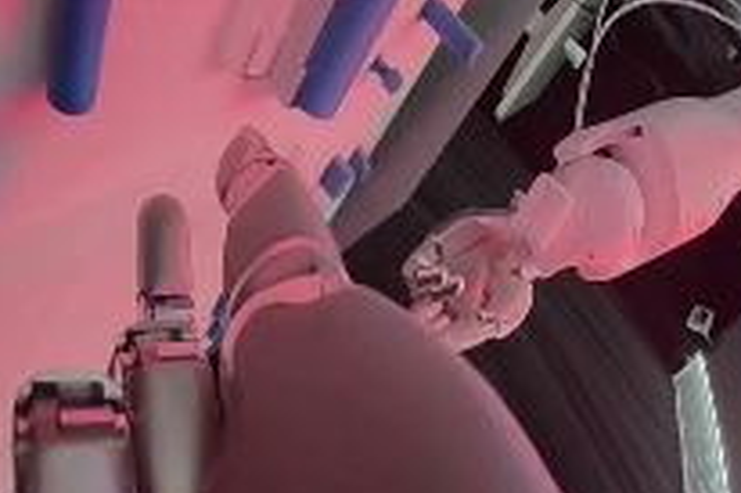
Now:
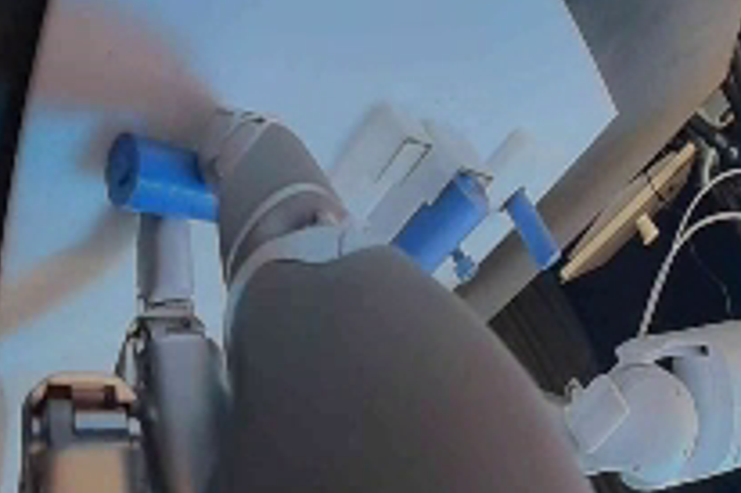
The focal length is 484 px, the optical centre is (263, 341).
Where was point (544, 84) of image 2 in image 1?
out of view
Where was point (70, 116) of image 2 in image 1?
out of view
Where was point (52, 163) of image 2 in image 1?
out of view
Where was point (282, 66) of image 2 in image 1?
out of view
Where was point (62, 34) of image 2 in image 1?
out of view
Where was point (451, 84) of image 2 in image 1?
out of view
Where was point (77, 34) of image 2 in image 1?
out of view
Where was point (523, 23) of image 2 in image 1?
out of view
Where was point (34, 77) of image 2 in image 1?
out of view
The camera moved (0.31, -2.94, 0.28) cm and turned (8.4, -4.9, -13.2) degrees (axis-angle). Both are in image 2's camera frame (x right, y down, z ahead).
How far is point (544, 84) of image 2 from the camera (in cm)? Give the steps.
Match in image 1: out of view, so can't triangulate
Depth: about 20.0 cm
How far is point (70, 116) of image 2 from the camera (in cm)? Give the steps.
Match in image 1: out of view, so can't triangulate
Depth: about 9.6 cm
